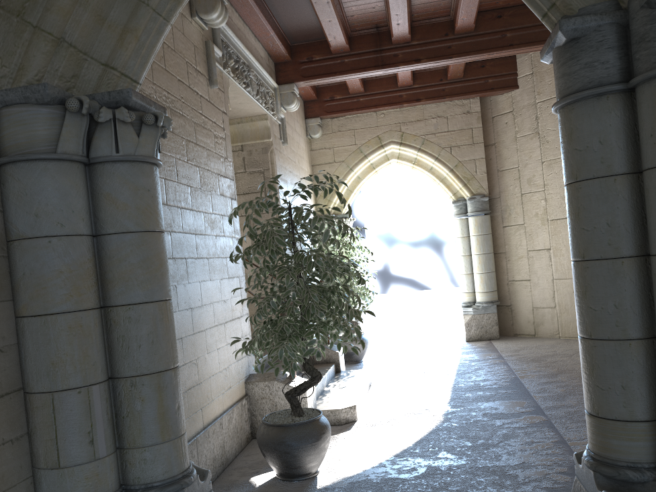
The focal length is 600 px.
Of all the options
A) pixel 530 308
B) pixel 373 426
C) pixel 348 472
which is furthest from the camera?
pixel 530 308

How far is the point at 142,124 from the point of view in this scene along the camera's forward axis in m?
1.98

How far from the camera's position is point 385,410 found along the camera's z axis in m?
4.35

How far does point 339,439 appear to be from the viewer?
3731 mm

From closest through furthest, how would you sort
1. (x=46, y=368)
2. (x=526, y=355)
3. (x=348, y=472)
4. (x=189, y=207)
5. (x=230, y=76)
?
(x=46, y=368) < (x=348, y=472) < (x=189, y=207) < (x=230, y=76) < (x=526, y=355)

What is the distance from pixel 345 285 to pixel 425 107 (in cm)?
483

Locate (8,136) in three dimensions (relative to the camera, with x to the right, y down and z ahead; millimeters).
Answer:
(-957, -328, 1799)

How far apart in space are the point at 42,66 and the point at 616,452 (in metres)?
2.05

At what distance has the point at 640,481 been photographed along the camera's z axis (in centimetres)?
164

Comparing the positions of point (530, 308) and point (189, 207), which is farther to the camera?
point (530, 308)

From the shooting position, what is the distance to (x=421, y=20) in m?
5.77

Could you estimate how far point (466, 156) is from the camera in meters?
7.30

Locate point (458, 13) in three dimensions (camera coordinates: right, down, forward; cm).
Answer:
(113, -201, 527)

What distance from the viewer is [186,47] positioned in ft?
11.8

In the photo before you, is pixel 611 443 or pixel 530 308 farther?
pixel 530 308

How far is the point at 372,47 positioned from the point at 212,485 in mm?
4334

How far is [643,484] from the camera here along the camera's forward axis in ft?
5.39

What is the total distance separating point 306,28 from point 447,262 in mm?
4647

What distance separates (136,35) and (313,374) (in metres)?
1.93

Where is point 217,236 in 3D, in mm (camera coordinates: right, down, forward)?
(-696, -60, 3756)

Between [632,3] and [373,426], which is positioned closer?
[632,3]

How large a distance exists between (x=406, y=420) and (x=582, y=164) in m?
2.71

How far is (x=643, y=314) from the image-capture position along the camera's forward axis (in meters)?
1.66
